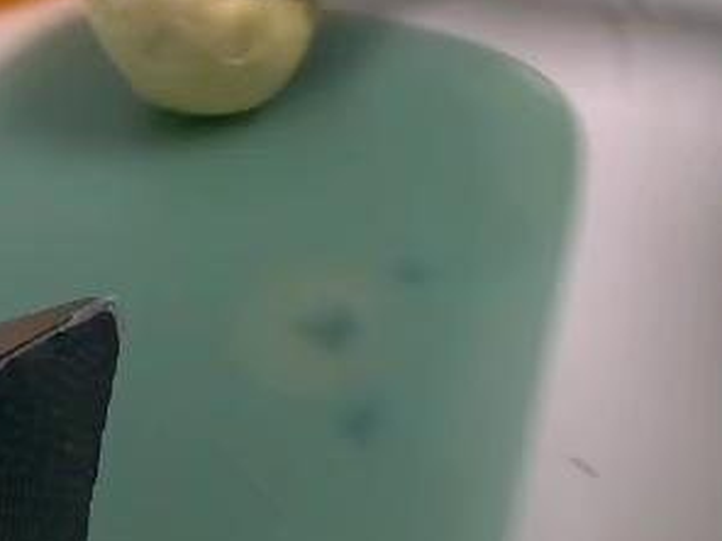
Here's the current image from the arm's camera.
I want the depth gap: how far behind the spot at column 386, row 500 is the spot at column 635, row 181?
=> about 8.5 centimeters
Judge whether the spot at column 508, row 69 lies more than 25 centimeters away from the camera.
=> yes
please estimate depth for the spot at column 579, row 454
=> about 23.1 centimeters
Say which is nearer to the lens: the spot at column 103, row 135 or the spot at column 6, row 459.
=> the spot at column 6, row 459
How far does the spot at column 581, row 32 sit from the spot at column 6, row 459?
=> about 33.3 centimeters
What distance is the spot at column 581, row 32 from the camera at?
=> about 36.9 centimeters
